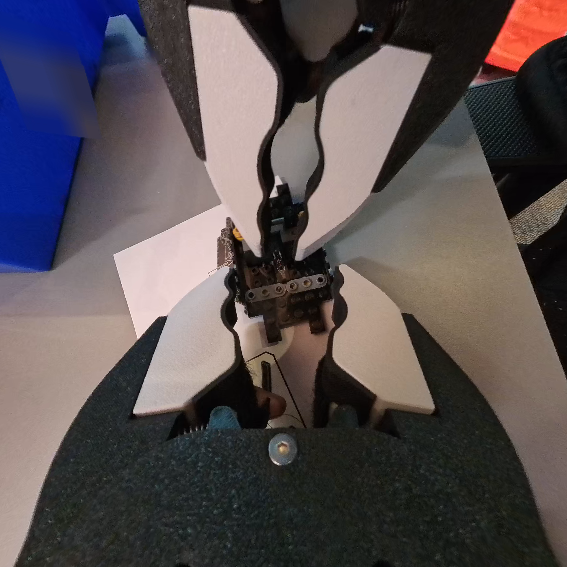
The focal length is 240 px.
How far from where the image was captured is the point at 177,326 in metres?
0.087

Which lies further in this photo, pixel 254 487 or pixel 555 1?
pixel 555 1

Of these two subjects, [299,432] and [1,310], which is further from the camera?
[1,310]

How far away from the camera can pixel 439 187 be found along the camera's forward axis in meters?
0.154

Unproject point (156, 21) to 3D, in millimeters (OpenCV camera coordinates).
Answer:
(-35, -72, 65)

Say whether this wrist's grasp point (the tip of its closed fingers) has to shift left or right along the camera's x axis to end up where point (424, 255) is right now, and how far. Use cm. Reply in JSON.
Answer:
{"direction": "right", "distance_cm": 8.6}

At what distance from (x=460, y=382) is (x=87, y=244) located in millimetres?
229

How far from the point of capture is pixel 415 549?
3.8cm

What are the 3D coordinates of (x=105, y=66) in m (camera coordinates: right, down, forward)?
(-0.167, -0.203, 0.223)

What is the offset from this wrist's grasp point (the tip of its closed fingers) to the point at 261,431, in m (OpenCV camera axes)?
(-0.005, 0.041, -0.091)

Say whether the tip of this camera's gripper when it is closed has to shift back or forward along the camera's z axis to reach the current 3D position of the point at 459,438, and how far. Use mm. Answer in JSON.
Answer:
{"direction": "back", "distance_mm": 90}

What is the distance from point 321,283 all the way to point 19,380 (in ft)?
0.666

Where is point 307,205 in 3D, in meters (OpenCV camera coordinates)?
(0.010, -0.033, 0.101)

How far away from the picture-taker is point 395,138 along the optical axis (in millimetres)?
78

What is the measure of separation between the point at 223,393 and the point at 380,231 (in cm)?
13.1

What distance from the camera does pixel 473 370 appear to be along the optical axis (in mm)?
126

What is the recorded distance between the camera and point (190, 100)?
78 millimetres

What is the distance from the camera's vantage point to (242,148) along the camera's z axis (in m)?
0.086

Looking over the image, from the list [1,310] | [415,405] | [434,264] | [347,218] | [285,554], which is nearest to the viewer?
[285,554]

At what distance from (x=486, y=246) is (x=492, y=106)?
0.512ft

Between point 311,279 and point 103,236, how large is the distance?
0.157 m

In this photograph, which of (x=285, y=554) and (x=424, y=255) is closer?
(x=285, y=554)

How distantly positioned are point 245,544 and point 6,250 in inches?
8.04

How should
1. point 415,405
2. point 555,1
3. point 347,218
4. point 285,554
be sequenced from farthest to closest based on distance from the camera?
point 555,1 > point 347,218 > point 415,405 > point 285,554

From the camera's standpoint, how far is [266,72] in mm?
70

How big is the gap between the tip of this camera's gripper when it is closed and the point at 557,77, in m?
0.266

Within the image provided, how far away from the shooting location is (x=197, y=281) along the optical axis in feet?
0.517
